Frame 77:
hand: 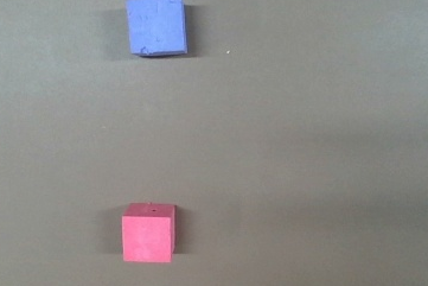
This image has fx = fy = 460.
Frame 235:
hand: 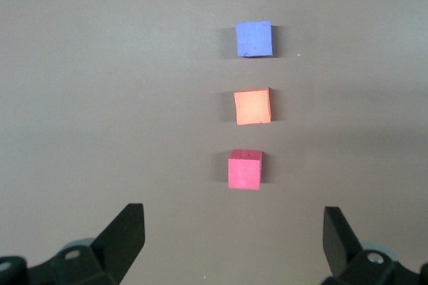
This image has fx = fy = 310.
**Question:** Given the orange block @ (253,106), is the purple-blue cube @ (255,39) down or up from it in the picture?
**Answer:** up

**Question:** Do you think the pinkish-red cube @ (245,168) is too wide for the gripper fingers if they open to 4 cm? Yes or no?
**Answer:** yes

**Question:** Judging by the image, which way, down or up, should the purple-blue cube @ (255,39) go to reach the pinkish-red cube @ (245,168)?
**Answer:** down

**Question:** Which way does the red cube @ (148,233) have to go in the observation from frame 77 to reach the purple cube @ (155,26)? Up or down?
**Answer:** up

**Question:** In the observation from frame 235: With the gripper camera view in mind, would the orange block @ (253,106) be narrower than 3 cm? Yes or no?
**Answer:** no

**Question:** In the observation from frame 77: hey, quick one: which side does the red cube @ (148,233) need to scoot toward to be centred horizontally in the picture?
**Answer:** right

